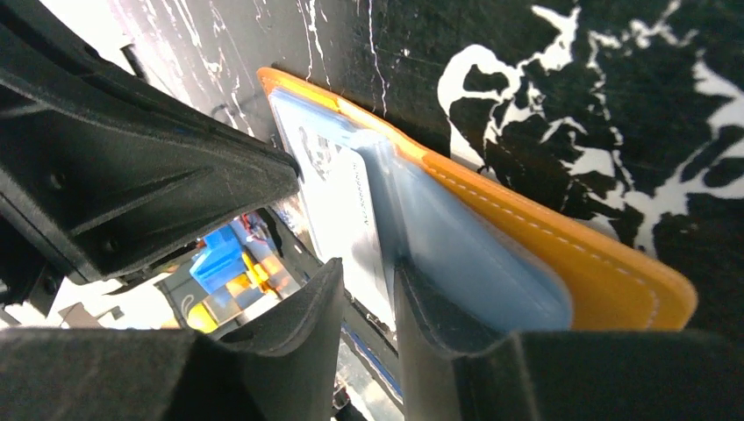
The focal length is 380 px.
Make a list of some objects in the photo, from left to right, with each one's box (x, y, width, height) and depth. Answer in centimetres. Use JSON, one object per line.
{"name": "yellow plastic object", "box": [187, 303, 31, 30], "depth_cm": 80.2}
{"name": "yellow plastic object", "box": [258, 68, 439, 262], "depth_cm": 7.0}

